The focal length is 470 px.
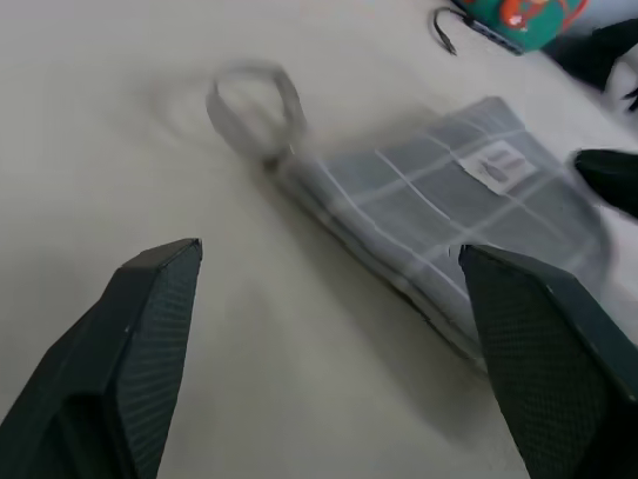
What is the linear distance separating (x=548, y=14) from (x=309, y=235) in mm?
736

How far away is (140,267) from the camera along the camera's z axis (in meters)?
0.078

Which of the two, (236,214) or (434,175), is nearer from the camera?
(236,214)

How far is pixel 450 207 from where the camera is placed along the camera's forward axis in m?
0.209

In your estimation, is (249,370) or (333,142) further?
(333,142)

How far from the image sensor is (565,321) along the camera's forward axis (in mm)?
68

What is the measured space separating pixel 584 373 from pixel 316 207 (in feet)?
0.392

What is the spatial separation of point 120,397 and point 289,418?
0.066 metres

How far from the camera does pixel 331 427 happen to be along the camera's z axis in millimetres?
123

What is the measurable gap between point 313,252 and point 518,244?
10.9 centimetres

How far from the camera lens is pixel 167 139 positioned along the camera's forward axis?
16.1 cm

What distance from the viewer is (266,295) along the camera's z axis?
0.139m

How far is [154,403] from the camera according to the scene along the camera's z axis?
0.235 feet

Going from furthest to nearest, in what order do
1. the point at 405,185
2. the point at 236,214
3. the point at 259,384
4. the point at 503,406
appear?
the point at 405,185
the point at 236,214
the point at 259,384
the point at 503,406

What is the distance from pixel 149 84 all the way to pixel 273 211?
2.80 inches

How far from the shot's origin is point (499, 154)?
0.265 metres

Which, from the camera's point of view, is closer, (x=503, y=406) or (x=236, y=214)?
(x=503, y=406)

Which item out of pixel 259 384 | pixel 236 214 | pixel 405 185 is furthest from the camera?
pixel 405 185

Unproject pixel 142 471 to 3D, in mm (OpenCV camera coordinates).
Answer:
(-26, 34, 67)

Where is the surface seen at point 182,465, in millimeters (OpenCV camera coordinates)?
(-26, 44, 89)

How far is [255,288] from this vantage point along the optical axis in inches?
5.47

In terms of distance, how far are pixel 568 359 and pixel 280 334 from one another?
8.1 centimetres

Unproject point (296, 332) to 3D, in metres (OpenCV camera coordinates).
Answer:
(-0.007, 0.028, 0.137)
